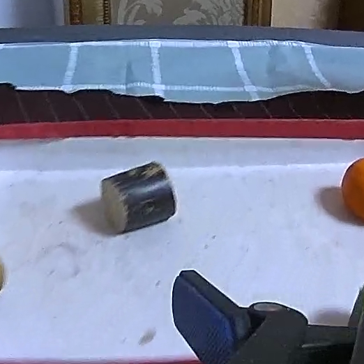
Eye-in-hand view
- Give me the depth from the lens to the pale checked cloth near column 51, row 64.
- 52.3cm
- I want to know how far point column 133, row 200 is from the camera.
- 28.7cm
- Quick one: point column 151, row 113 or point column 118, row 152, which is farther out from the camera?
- point column 151, row 113
